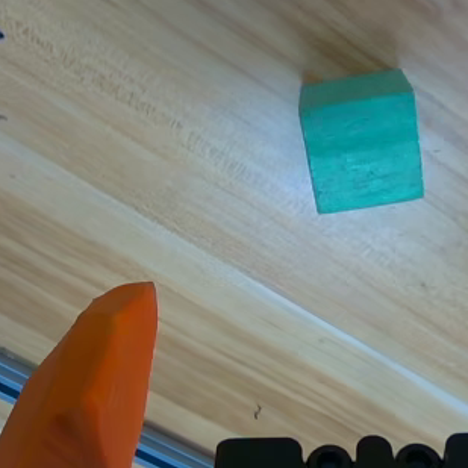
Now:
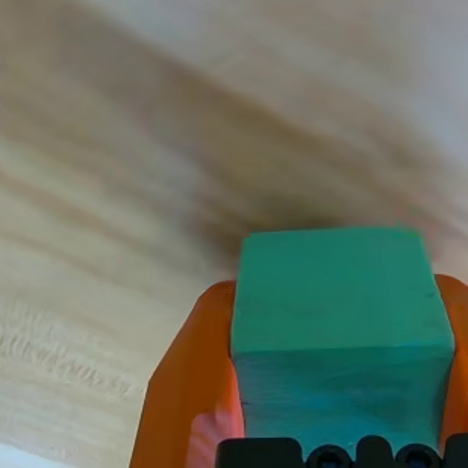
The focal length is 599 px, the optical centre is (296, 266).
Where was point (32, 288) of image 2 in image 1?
[217, 96]
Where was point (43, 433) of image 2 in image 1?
[198, 223]
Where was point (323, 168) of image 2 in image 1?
[410, 12]
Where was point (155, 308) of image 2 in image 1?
[293, 115]
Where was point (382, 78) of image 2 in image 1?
out of view
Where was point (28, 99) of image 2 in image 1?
out of view
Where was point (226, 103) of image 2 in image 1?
out of view
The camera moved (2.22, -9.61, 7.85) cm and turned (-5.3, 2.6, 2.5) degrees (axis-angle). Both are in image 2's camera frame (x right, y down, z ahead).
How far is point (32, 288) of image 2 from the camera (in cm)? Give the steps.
Same point in image 1: (217, 96)
Lens distortion: small
Corrected for the turn = (217, 96) rotated by (5.3, -2.6, -2.5) degrees = (177, 37)
Shift in y = 37 - 288 = -251 px
Pixels from centre = 37 - 266 = -229 px
Depth = (focal length * move down - pixels from centre * move ahead) / shift = (599 * (-9.61) - (-229) * 7.85) / (-251) = (-5756.39 - (-1797.65)) / (-251) = -3958.74 / (-251) = 15.8 cm
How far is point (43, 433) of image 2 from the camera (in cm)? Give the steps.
Same point in image 1: (198, 223)
Lens distortion: small
Corrected for the turn = (198, 223) rotated by (5.3, -2.6, -2.5) degrees = (166, 171)
Shift in y = 171 - 433 = -262 px
Pixels from centre = 171 - 266 = -95 px
Depth = (focal length * move down - pixels from centre * move ahead) / shift = (599 * (-9.61) - (-95) * 7.85) / (-262) = (-5756.39 - (-745.75)) / (-262) = -5010.64 / (-262) = 19.1 cm
